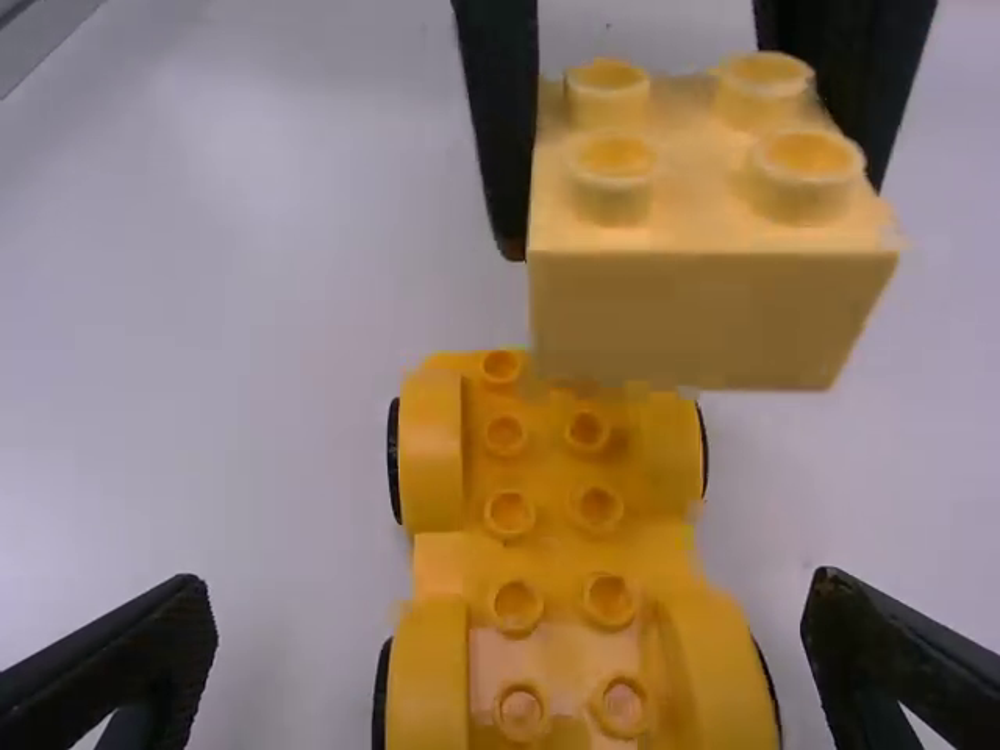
Measuring each object's horizontal distance from the right edge of the image, which is closer, the yellow block near <713, 241> or the black wheel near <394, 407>?
the yellow block
If the camera panned right, would the yellow block near <713, 241>'s distance from the centre of the view grow?
no
Which of the yellow block near <713, 241> or the black wheel survives longer if the picture is cropped upward from its bottom?
the yellow block
A graduated filter darkens the photo progressively toward its top edge. Which of the yellow block near <713, 241> or the black wheel gets darkened more?
the yellow block
